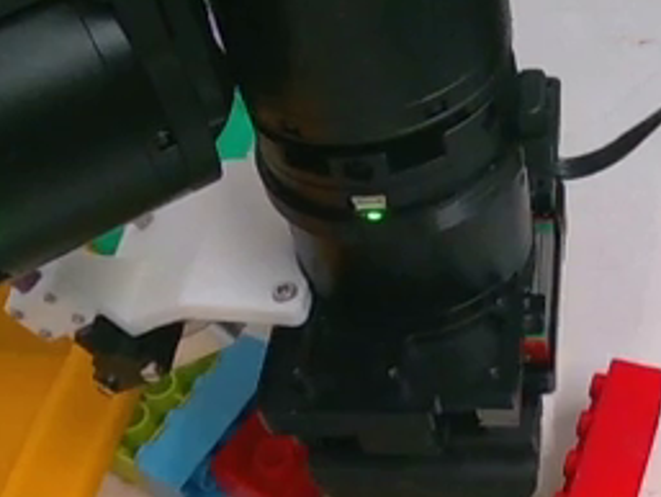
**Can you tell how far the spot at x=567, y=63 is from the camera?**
0.488 m

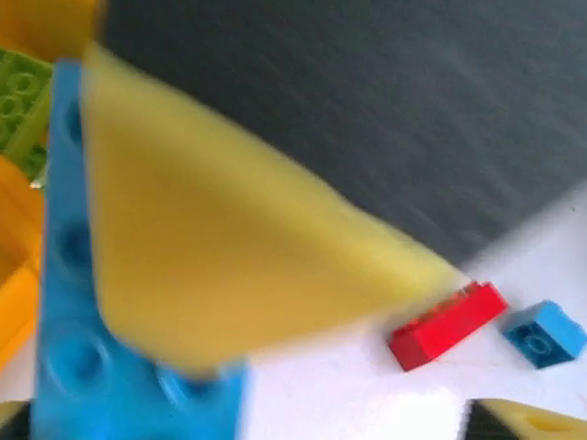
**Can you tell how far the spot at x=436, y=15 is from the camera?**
0.039 m

